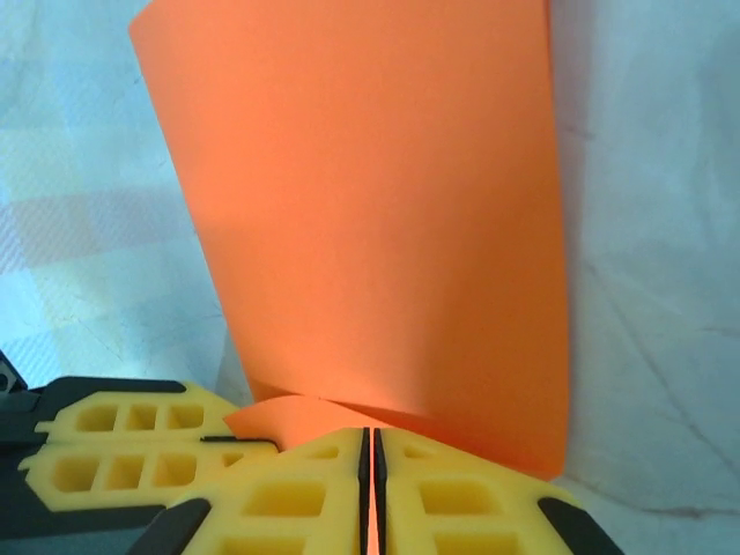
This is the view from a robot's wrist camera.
Prompt: what is distance of the spot at pixel (553, 226) to the camera
(Unit: cm)
Response: 7.2 centimeters

Prompt: Check: the spot at pixel (468, 485) nearer than 3 centimeters to camera?
Response: No

Prompt: Which sits closer to the camera, the spot at pixel (600, 522) or the spot at pixel (184, 437), in this frame?
Response: The spot at pixel (600, 522)

Prompt: Estimate depth: the spot at pixel (47, 297). (Unit: cm)
Response: 29.1 centimeters

